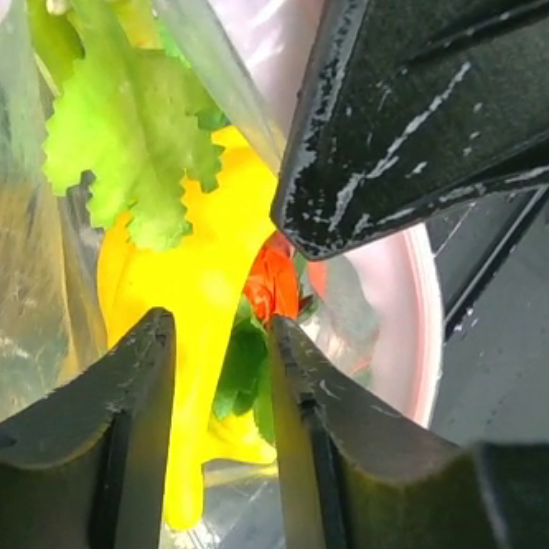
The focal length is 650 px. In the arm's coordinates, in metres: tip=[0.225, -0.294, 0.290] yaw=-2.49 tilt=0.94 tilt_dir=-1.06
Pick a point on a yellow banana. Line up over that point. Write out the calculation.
Yellow banana: pixel (198, 248)
Where the gripper would land: (206, 312)
Error right in the picture ≈ -0.003 m
Error up in the picture ≈ 0.017 m
Picture right, in the arm's axes = (cos(yaw), sin(yaw)) = (cos(-2.49), sin(-2.49)) = (-0.795, -0.606)
Picture up, in the arm's axes = (-sin(yaw), cos(yaw)) = (0.606, -0.795)
Move = error right × picture right + error up × picture up = -0.003 × (-0.795, -0.606) + 0.017 × (0.606, -0.795) = (0.013, -0.012) m
Target = tip + move = (0.225, -0.294) + (0.013, -0.012) = (0.238, -0.306) m
Length of the move = √(0.013² + (-0.012)²) = 0.018 m
Lined up to begin with (within 0.02 m)? 0.018 < 0.02, so yes
